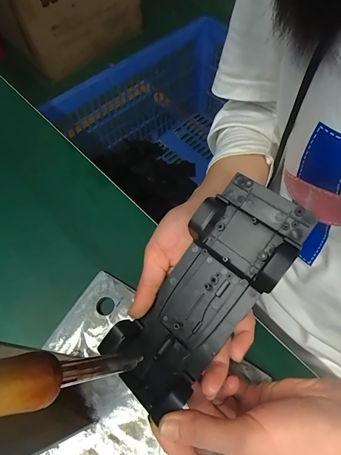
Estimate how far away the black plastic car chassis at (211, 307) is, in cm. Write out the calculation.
Edges: (279, 194), (131, 390)
True size ≈ 18.9 cm
Size in pixels = √((279 - 131)² + (390 - 194)²) = 246 px
Focal length ≈ 290 px
Depth = focal length · true size / size in pixels = 290 · 18.9 / 246 = 22.3 cm
